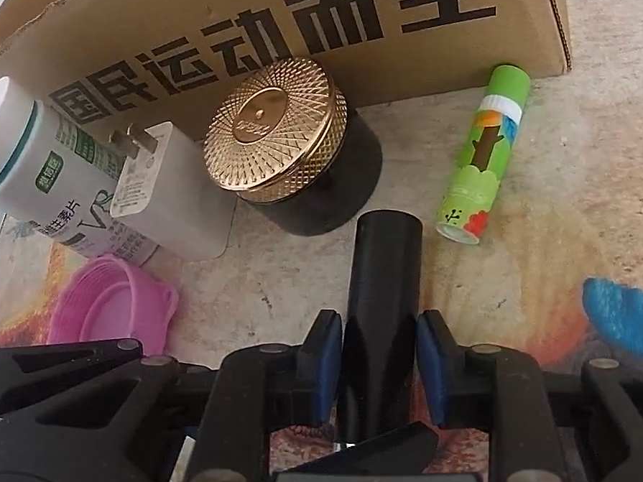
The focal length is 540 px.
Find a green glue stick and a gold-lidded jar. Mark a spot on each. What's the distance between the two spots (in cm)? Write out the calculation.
Green glue stick: pixel (482, 161), depth ~ 17.5 cm
Gold-lidded jar: pixel (287, 141), depth ~ 17.7 cm
Offset in the image plane ~ 6.5 cm
Depth offset = 17.7 - 17.5 = 0.2 cm
Total distance = sqrt(offset in the image plane**2 + depth offset**2) = sqrt(6.5**2 + 0.2**2) = 6.5 cm
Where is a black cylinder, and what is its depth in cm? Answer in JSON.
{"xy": [374, 397], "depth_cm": 13.1}
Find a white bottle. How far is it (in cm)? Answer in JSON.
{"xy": [35, 164], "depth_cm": 19.2}
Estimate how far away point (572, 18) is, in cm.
20.4
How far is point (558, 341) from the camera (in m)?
0.151
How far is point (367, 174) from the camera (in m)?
0.204
